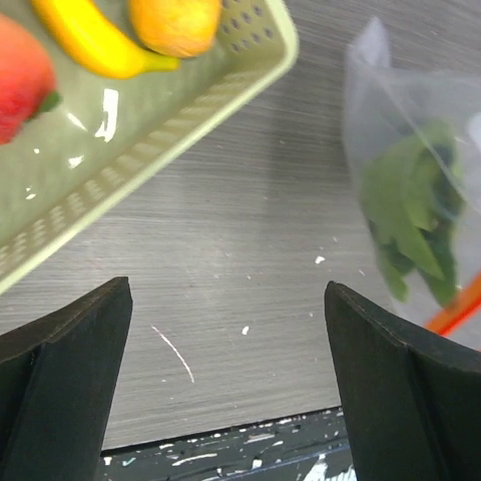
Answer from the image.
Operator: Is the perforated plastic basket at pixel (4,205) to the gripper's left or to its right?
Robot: left
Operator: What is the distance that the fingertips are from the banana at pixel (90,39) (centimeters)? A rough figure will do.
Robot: 19
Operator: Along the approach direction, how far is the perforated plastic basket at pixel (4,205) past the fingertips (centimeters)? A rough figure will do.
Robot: 11
